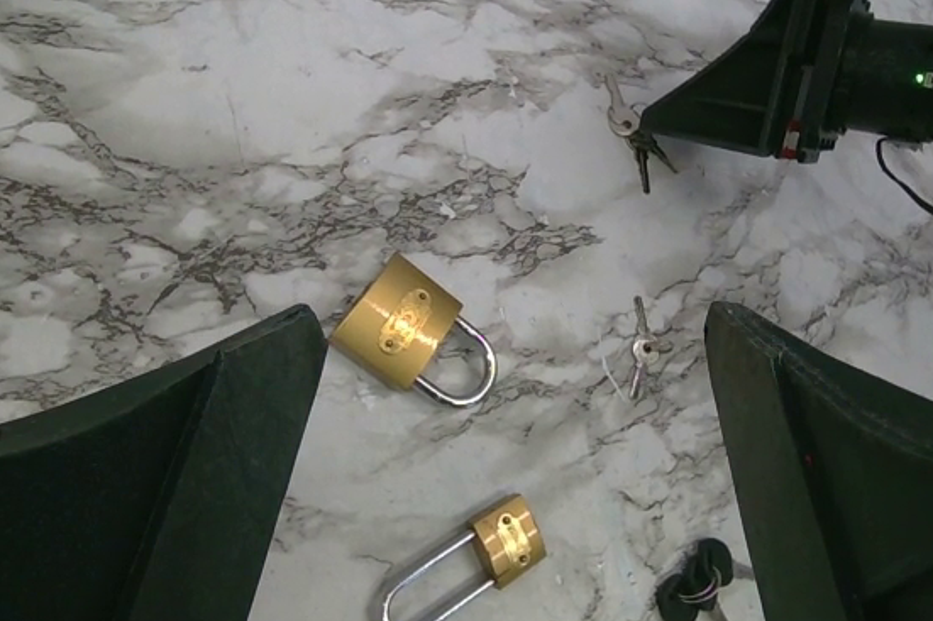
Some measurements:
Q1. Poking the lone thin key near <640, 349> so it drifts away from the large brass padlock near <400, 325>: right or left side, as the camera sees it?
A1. left

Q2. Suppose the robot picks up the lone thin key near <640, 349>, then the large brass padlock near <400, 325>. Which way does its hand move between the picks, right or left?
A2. left

